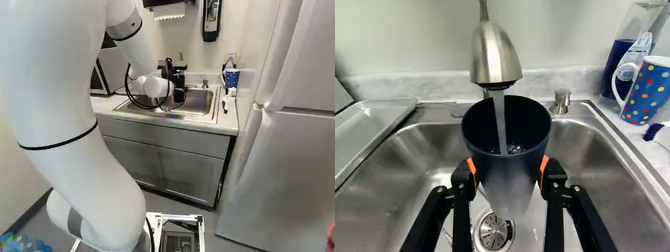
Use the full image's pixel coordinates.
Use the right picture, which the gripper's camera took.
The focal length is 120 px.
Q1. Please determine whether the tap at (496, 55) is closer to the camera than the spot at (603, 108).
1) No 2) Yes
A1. 2

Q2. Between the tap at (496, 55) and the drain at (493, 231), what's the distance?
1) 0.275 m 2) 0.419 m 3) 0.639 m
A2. 2

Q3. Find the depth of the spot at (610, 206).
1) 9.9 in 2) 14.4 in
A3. 1

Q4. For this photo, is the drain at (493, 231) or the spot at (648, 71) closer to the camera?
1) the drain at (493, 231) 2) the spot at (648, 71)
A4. 2

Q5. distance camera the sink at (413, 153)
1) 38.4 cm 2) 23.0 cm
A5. 1

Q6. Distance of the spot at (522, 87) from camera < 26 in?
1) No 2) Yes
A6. 2

